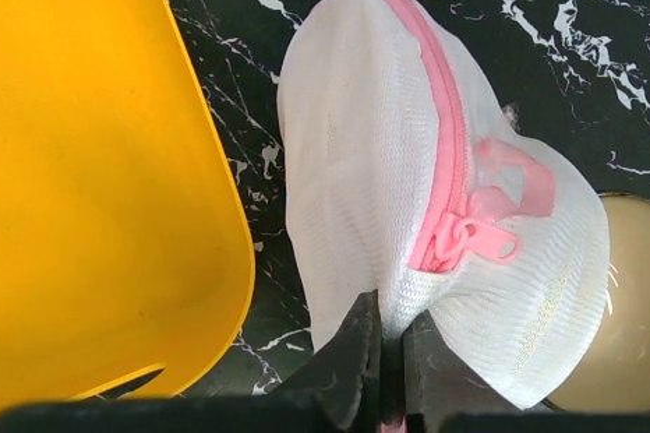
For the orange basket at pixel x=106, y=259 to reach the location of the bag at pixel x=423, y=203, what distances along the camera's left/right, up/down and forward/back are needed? Right by 176 mm / up by 20 mm / back by 192 mm
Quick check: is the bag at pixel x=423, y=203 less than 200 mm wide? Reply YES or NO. YES
